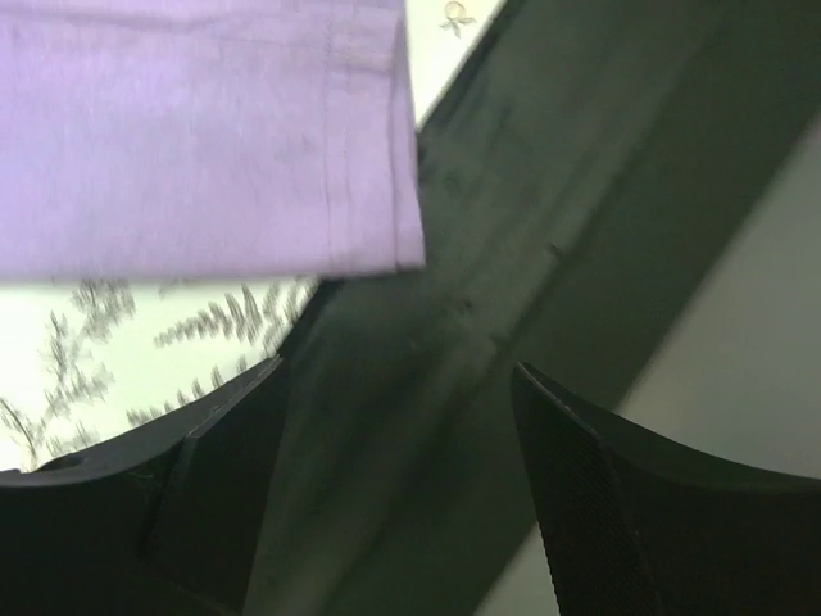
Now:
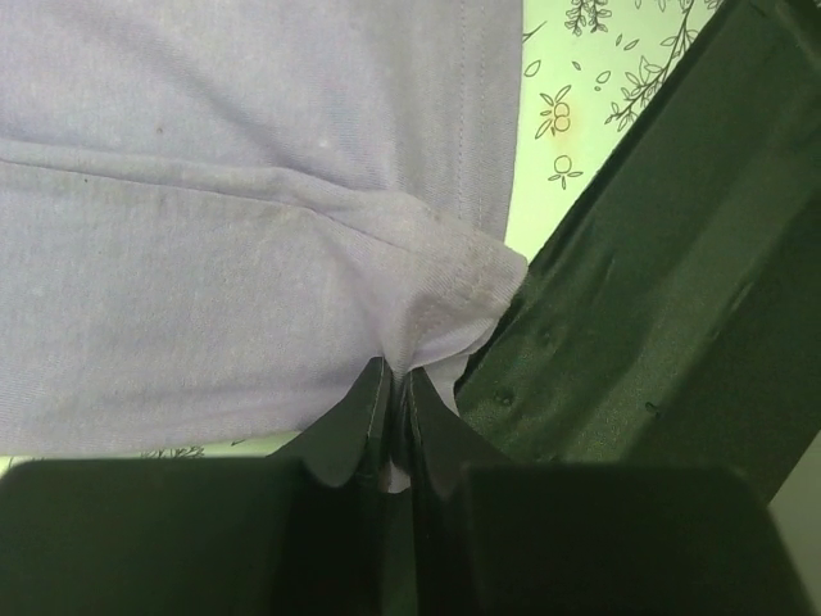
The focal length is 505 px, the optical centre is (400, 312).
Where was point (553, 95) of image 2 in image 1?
out of view
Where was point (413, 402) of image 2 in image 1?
on the gripper
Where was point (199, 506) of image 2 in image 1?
on the gripper
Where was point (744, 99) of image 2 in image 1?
out of view
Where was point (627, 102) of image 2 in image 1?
out of view
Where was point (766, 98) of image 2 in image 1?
out of view
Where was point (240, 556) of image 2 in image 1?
on the gripper
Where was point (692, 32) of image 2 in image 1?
out of view
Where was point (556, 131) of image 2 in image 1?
out of view
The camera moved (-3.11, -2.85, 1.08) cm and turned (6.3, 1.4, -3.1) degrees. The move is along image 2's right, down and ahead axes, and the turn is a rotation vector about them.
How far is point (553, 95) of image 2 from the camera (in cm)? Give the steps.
Match in image 1: out of view, so can't triangulate
Depth by eye ≈ 15.6 cm
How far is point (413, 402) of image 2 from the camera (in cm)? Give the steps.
Match in image 1: it moves with the camera, so can't triangulate
Depth by eye ≈ 11.0 cm
